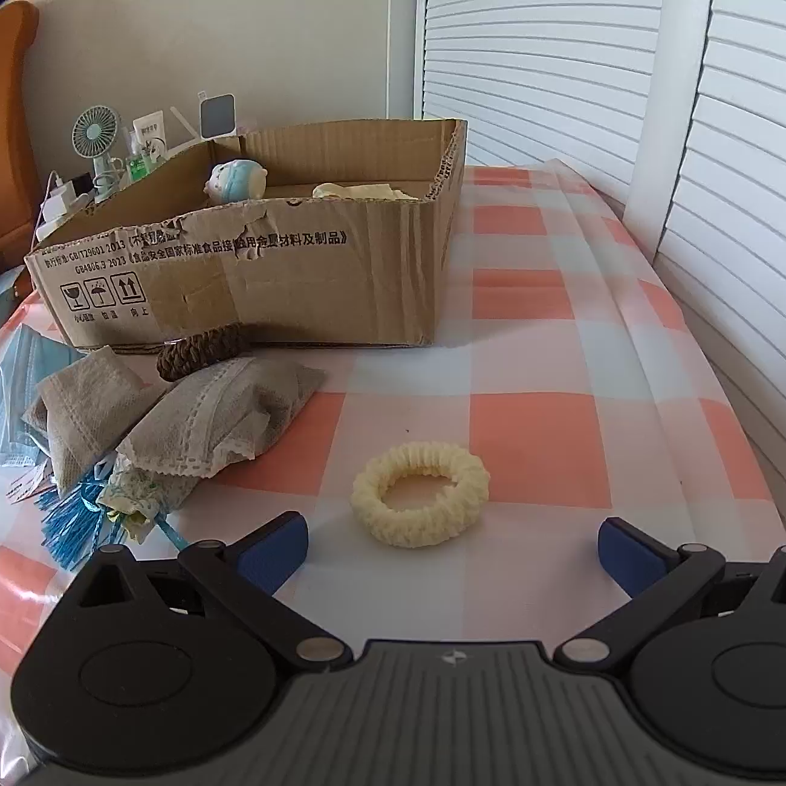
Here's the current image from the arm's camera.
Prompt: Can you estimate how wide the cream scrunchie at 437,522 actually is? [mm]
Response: Around 45mm across.

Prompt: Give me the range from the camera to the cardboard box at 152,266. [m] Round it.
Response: Close to 0.18m.

